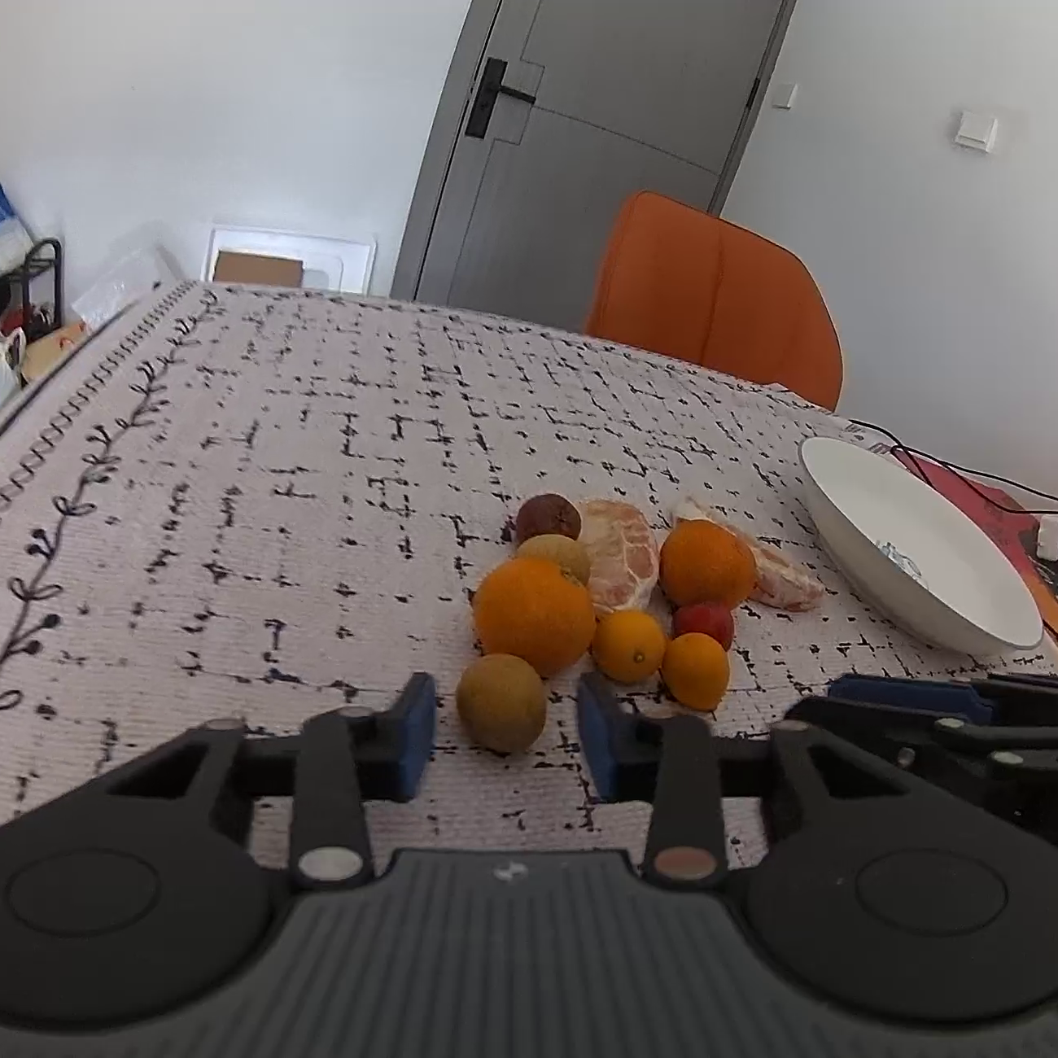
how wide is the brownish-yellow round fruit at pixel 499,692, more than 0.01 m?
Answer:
yep
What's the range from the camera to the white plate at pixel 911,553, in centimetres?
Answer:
35.8 cm
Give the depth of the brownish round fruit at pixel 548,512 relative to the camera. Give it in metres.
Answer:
0.235 m
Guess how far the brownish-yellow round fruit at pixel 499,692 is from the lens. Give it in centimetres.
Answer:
16.0 cm
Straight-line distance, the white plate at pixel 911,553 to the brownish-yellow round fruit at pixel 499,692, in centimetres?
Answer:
34.9 cm
